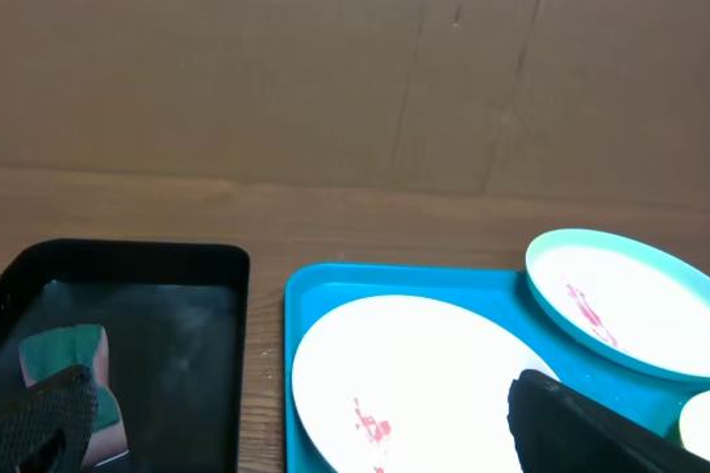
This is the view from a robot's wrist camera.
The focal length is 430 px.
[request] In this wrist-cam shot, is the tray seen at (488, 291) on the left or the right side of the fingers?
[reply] right
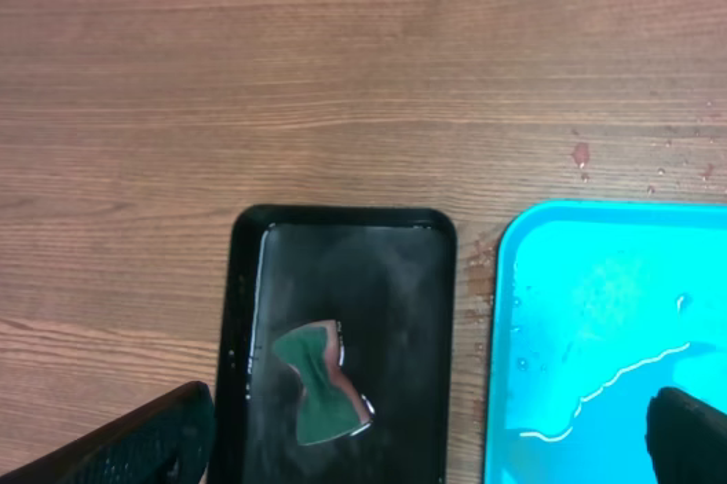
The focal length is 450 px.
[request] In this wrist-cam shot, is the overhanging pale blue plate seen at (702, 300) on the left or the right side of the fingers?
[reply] right
